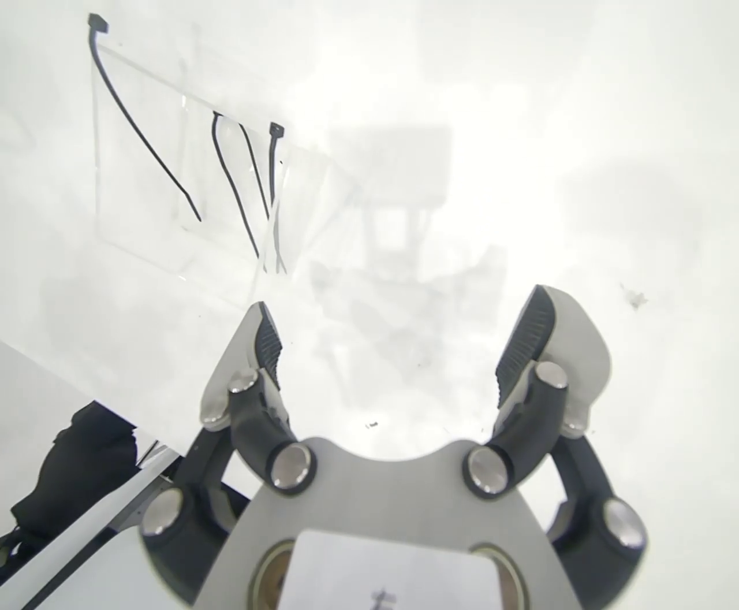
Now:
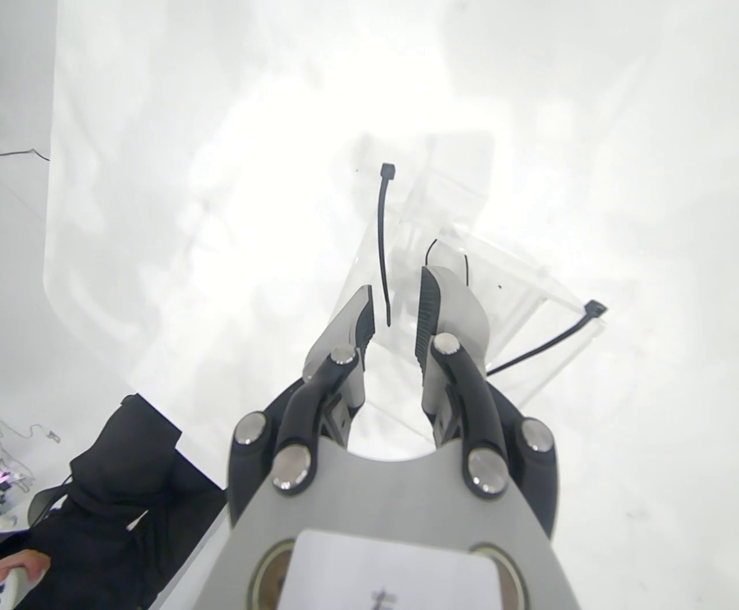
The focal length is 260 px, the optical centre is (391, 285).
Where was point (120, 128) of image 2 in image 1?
out of view
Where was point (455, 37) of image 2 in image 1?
out of view
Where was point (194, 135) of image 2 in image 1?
out of view
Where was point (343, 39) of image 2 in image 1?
out of view
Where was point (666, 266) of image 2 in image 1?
[377, 119]
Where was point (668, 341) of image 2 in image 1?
[398, 191]
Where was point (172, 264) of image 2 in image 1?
out of view
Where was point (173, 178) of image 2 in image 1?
out of view
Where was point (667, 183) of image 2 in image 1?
[357, 37]
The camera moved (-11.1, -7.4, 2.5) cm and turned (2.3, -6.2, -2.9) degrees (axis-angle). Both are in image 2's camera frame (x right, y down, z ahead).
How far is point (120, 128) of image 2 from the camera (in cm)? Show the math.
In image 1: out of view, so can't triangulate
Estimated depth ≈ 16.5 cm
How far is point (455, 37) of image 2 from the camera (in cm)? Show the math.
In image 1: out of view, so can't triangulate
Estimated depth ≈ 10.9 cm
